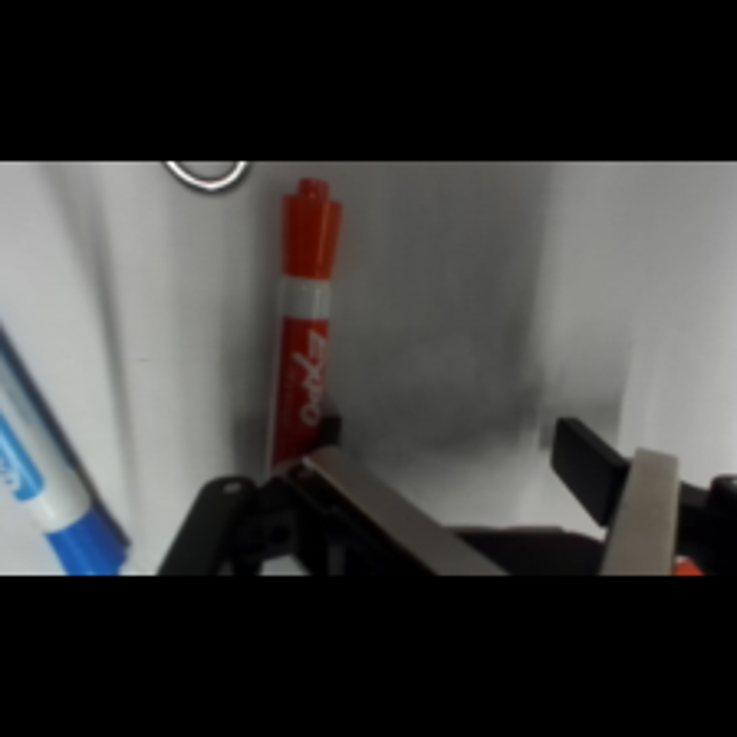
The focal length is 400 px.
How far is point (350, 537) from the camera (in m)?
0.089
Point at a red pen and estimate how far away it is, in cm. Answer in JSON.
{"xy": [314, 218], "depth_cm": 12.1}
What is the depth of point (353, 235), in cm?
13.2
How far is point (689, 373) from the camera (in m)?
0.163
